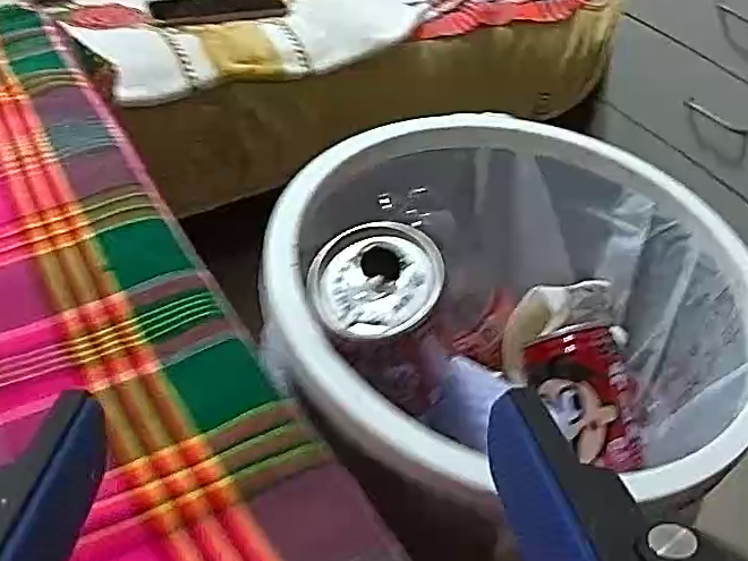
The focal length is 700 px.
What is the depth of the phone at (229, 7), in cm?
81.5
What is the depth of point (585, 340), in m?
0.296
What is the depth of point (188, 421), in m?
0.226
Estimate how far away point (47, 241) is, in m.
0.290
